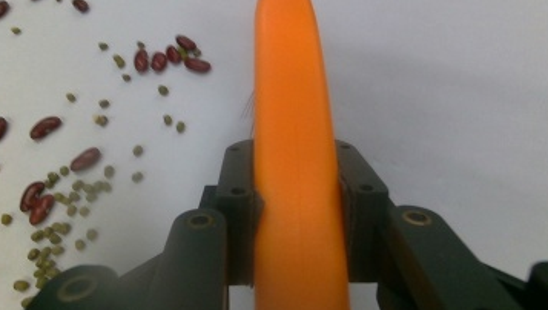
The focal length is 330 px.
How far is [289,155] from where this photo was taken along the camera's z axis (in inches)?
3.11

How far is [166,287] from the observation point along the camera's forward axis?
0.052m

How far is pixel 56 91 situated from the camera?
19.0 cm

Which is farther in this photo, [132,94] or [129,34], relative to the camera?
[129,34]

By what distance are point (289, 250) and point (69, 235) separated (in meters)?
0.128

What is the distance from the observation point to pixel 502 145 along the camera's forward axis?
16.5 cm

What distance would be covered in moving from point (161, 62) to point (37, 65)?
83mm

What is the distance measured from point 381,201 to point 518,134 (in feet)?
0.435

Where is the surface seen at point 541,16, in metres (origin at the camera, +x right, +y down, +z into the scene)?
(0.154, -0.080, 0.198)

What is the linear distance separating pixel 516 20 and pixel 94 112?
0.248 metres

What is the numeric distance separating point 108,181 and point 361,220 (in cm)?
13.5

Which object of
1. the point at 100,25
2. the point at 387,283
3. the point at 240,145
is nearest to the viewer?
the point at 387,283

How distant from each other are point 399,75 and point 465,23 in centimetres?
5.7

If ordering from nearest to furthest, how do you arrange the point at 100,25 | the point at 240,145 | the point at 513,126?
the point at 240,145
the point at 513,126
the point at 100,25

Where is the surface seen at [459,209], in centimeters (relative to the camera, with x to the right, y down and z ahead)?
(8.2, 2.4, 15.2)

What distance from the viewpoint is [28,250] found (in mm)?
150

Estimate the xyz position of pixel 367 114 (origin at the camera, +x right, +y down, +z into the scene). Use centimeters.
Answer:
(4.8, -2.1, 17.5)

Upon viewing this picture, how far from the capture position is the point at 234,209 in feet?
0.248

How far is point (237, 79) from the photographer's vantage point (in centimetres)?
18.8

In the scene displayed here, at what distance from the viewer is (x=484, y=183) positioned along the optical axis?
0.516 feet

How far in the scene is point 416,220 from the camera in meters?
0.073

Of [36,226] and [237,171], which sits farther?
[36,226]
